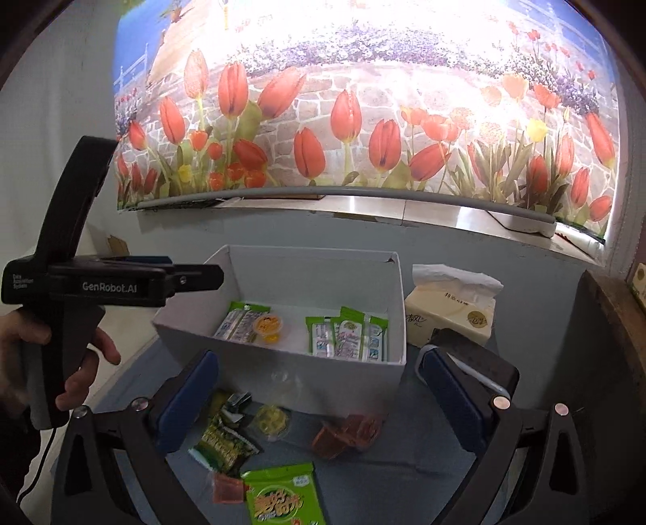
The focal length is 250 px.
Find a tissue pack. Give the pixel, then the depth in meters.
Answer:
(452, 307), 0.302 meters

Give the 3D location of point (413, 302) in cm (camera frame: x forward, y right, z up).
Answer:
(32.5, 13.1, -3.3)

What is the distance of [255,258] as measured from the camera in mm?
411

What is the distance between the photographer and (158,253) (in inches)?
31.93

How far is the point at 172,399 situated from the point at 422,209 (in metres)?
0.552

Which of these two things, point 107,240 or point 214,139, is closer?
point 214,139

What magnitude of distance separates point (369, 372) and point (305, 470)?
0.428 feet

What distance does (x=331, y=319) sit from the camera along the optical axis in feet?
1.305

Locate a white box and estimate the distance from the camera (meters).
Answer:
(323, 376), 0.225 meters

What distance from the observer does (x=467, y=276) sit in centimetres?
27.7

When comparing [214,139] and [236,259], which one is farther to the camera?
[214,139]

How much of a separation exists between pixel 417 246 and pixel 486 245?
14.6 cm

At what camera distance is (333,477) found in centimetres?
20.1

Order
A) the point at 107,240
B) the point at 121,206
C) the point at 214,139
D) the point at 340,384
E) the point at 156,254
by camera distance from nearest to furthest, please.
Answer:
the point at 340,384, the point at 214,139, the point at 121,206, the point at 156,254, the point at 107,240

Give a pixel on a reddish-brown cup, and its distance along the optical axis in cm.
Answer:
(347,436), 22.6 cm

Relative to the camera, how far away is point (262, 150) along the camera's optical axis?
0.449 metres

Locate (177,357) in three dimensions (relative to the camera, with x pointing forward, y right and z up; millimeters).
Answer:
(276, -184, -103)

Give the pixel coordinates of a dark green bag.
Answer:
(224, 444)

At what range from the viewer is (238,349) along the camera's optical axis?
22.8 centimetres

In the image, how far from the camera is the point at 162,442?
0.180 ft

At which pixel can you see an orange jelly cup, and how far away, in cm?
(267, 326), 36.5 cm

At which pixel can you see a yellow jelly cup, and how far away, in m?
[273,420], 0.245 m

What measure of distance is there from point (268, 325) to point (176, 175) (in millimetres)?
481
